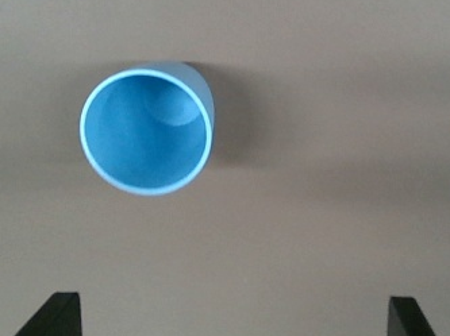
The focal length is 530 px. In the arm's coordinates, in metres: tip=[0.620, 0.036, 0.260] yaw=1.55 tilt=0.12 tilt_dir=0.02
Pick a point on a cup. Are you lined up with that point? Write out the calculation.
Cup: pixel (147, 131)
Where the gripper would land: (255, 115)
Error right in the picture ≈ -0.081 m
Error up in the picture ≈ -0.005 m
Picture right, in the arm's axes = (cos(yaw), sin(yaw)) = (cos(1.55), sin(1.55)) = (0.021, 1.000)
Picture up, in the arm's axes = (-sin(yaw), cos(yaw)) = (-1.000, 0.021)
Move = error right × picture right + error up × picture up = -0.081 × (0.021, 1.000) + (-0.005) × (-1.000, 0.021) = (0.003, -0.081) m
Goal = tip + move = (0.620, 0.036) + (0.003, -0.081) = (0.623, -0.045) m
Distance to move = √(0.003² + (-0.081)²) = 0.081 m
Lined up (within 0.02 m)? 0.081 ≥ 0.02, so no
